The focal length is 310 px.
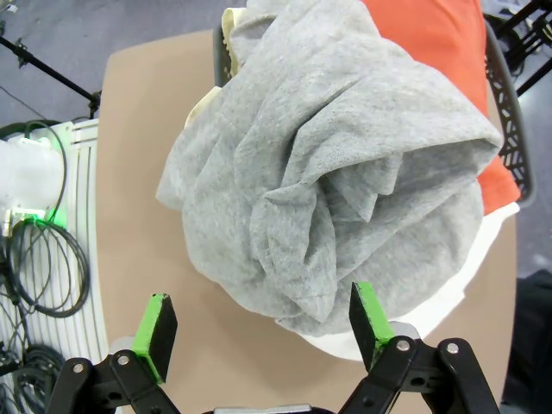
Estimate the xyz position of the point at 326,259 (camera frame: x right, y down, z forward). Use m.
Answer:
(0.029, 0.025, 0.179)

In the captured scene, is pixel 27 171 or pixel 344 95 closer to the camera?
pixel 344 95

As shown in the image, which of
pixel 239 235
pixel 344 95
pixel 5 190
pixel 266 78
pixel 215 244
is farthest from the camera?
pixel 5 190

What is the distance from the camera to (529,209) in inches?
46.51

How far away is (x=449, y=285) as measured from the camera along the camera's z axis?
0.233 m

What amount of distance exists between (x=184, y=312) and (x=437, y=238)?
31.5cm

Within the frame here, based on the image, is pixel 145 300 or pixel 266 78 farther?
pixel 145 300

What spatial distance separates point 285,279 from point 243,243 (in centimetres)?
5.6

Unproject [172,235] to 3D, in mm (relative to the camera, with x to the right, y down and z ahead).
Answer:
(-132, 26, 384)

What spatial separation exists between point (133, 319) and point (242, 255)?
26.2 centimetres

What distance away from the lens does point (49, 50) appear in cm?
138.1

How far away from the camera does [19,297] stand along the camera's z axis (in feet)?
1.748

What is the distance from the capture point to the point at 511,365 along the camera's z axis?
1.812ft

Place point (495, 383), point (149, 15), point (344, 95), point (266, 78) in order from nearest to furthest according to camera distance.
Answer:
point (344, 95) → point (266, 78) → point (495, 383) → point (149, 15)

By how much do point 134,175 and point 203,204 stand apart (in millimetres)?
219

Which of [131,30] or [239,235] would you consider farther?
[131,30]

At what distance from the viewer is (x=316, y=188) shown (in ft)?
0.520

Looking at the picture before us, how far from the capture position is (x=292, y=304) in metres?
0.191

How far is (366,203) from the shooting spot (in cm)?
16.9

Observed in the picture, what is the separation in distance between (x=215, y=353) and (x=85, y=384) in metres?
0.319

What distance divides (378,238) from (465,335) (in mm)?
305

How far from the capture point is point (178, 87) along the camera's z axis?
1.290ft

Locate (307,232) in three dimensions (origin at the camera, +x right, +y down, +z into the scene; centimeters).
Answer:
(1.7, 0.9, 17.1)
